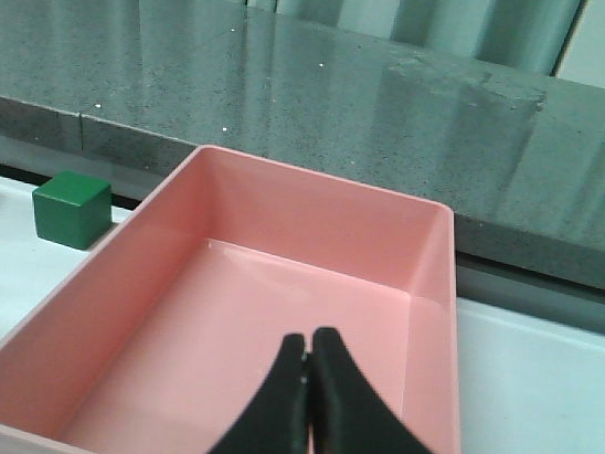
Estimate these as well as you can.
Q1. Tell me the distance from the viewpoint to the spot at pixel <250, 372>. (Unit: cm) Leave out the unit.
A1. 41.9

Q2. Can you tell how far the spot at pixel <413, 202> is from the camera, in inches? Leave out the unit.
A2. 19.2

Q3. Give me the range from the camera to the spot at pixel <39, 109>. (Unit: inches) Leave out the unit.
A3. 20.9

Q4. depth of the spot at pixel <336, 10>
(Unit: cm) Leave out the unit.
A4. 108.4

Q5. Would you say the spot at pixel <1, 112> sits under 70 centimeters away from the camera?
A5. yes

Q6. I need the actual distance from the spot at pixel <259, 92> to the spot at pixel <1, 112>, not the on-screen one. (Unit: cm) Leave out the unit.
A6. 28.4

